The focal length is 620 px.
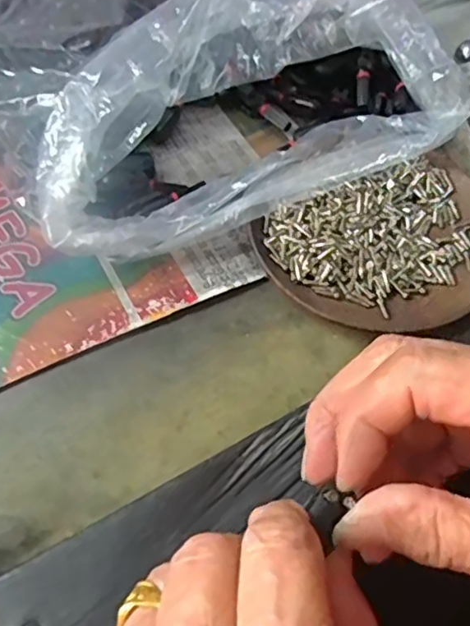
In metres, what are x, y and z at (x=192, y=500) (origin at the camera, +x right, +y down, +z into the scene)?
(-0.016, 0.068, 0.228)

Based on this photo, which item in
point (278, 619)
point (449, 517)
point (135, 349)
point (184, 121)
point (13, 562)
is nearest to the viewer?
point (278, 619)

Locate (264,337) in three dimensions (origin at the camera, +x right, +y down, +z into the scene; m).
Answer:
(0.013, 0.011, 0.274)

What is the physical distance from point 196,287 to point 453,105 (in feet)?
0.523

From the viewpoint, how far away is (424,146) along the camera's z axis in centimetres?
30.7

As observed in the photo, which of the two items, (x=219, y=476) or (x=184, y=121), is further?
(x=184, y=121)

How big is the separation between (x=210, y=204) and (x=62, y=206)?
66mm

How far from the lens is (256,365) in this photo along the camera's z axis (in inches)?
10.51

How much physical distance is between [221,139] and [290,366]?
141 millimetres

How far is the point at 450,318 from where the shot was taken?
0.267 metres

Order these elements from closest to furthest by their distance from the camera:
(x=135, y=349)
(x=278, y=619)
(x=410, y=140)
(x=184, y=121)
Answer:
1. (x=278, y=619)
2. (x=135, y=349)
3. (x=410, y=140)
4. (x=184, y=121)

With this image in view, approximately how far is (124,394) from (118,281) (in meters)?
0.056

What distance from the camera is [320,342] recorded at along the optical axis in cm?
27.4

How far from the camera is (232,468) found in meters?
0.235

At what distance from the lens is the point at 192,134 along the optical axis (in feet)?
1.105

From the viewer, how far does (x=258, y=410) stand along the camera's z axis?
25.8 cm

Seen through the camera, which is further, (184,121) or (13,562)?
(184,121)

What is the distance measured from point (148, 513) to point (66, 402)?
61mm

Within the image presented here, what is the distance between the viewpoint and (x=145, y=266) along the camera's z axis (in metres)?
0.288

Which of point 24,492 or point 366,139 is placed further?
point 366,139

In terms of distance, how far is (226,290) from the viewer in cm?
28.2

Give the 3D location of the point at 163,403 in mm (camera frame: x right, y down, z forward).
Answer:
(-30, 37, 257)

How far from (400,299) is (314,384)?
0.182ft
